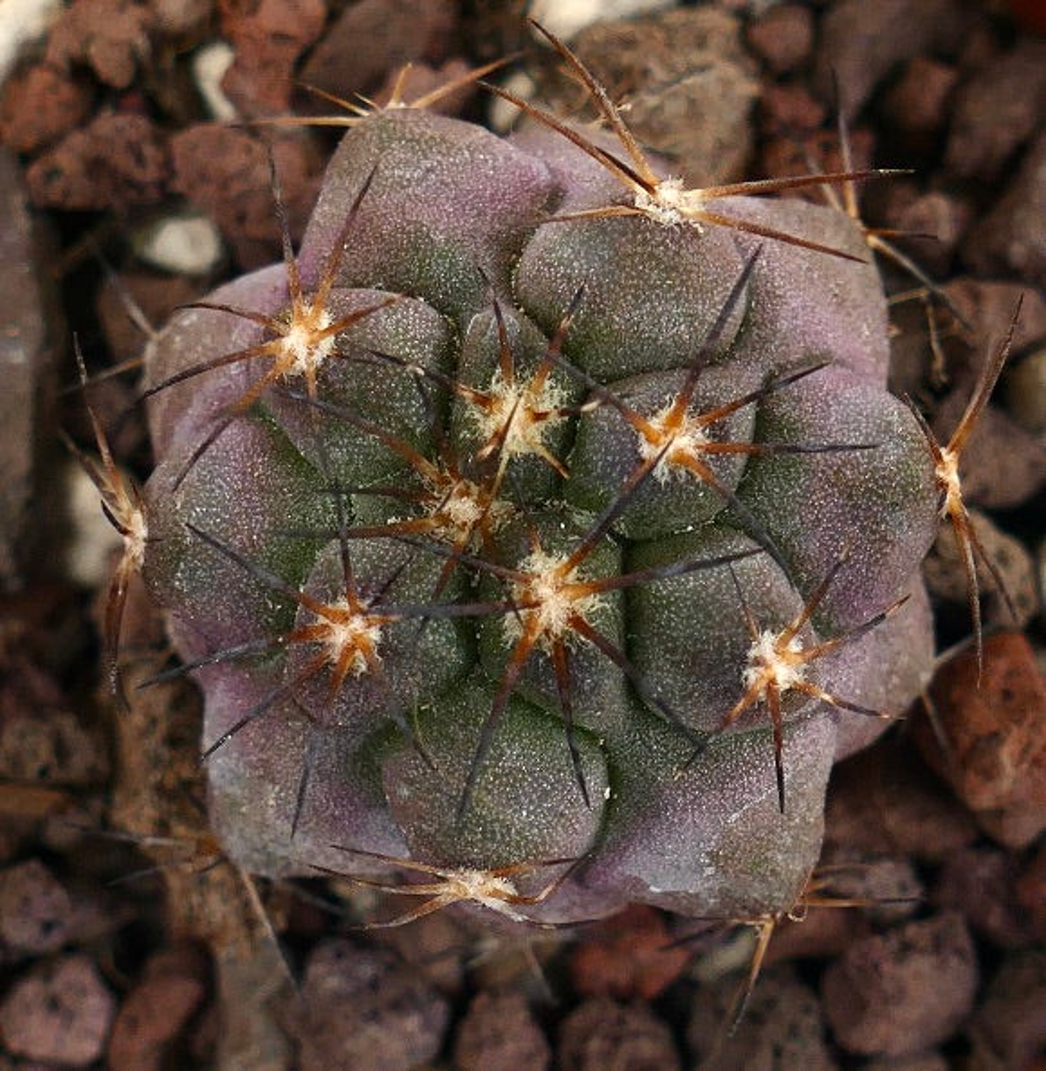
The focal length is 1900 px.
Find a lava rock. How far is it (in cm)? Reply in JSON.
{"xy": [902, 988], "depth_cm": 12.5}
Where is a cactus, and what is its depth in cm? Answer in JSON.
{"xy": [540, 523], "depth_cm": 9.4}
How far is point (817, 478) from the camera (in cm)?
9.5
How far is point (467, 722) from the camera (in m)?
0.096
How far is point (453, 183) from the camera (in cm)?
9.9
